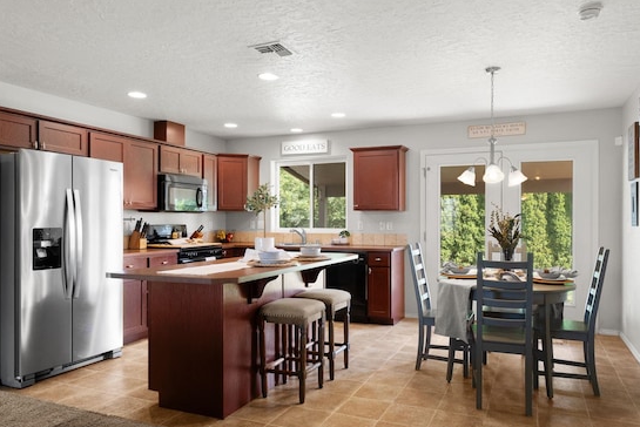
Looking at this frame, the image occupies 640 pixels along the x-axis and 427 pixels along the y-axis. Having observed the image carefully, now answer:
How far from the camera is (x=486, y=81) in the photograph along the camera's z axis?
4.20m

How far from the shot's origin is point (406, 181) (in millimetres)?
6100

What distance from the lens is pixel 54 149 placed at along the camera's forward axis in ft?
14.8

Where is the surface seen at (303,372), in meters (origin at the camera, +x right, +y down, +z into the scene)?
(-0.11, 1.07, 3.22)

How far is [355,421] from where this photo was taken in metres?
2.92

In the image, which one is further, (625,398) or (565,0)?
(625,398)

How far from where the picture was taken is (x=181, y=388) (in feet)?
10.2

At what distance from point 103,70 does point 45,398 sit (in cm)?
254

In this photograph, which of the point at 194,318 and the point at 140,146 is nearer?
the point at 194,318

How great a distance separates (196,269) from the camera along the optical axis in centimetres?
332

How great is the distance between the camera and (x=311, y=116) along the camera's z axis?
5.69 metres

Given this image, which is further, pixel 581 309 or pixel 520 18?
pixel 581 309

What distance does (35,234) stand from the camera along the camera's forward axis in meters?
3.72

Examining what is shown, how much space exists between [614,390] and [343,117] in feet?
12.6

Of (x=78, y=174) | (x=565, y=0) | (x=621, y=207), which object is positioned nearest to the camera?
(x=565, y=0)

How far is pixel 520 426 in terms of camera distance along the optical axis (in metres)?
2.80

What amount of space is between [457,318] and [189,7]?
2.69 metres

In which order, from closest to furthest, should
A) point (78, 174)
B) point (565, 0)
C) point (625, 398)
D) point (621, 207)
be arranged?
1. point (565, 0)
2. point (625, 398)
3. point (78, 174)
4. point (621, 207)

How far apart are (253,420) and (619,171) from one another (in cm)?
453

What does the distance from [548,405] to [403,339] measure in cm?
192

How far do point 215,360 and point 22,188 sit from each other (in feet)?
6.52

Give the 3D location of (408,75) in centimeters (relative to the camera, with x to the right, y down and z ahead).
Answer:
(75, -116, 409)

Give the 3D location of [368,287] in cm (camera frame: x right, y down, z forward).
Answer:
(57, 88, 567)
